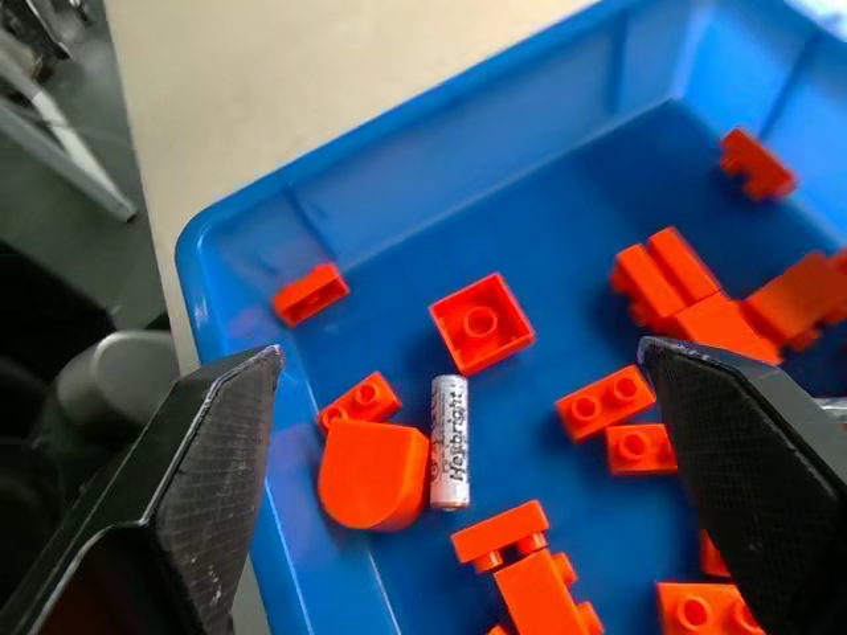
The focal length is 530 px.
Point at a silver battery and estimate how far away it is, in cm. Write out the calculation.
Location: (447, 476)
Endpoints: (449, 375), (449, 509)
Apparent size = 509 - 375 = 134 px
True size ~ 4.7 cm
Depth = focal length * true size / apparent size = 530 * 4.7 / 134 = 18.6 cm
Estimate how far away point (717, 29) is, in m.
0.20
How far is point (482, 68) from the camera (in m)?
0.20
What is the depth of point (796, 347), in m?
0.17
